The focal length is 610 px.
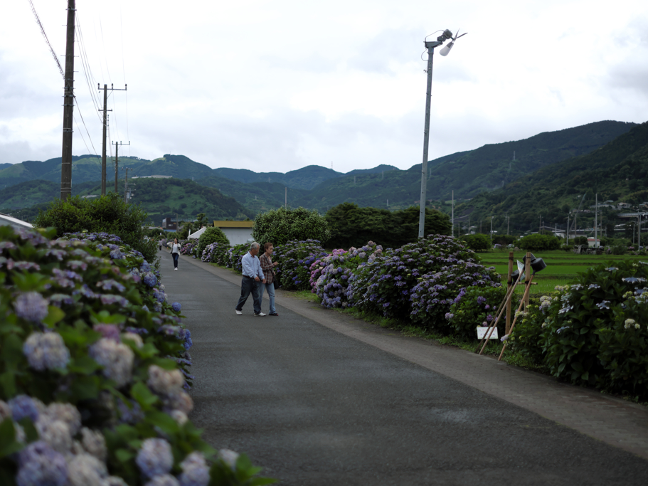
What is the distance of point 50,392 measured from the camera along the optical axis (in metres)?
2.07

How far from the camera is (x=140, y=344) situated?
2437 millimetres

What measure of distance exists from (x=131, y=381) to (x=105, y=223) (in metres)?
12.8

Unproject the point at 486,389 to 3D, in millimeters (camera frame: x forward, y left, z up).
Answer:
(7779, -2062, -1857)

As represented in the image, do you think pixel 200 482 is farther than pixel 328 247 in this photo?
No

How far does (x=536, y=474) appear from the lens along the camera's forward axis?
15.9 feet

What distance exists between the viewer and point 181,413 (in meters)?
2.33

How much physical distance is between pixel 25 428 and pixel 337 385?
6.10 metres

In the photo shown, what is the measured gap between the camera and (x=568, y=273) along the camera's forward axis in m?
36.0

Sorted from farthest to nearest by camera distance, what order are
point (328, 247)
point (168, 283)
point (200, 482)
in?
point (328, 247), point (168, 283), point (200, 482)

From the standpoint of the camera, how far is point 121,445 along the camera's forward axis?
2045 mm

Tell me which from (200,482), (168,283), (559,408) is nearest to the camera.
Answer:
(200,482)

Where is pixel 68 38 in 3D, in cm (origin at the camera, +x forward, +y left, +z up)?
(1661, 702, 561)

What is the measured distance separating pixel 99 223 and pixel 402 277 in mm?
7146

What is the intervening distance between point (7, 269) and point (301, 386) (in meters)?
4.99

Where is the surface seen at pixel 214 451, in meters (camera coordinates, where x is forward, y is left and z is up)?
(2.27, 0.41, -0.78)

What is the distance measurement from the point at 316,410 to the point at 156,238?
1259 centimetres

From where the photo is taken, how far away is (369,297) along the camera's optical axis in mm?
14716

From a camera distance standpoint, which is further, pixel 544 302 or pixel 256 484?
pixel 544 302

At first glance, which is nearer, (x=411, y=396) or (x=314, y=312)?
(x=411, y=396)

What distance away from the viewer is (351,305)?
16.9m

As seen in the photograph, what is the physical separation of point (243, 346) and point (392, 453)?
5.71m

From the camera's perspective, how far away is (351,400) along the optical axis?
22.9ft
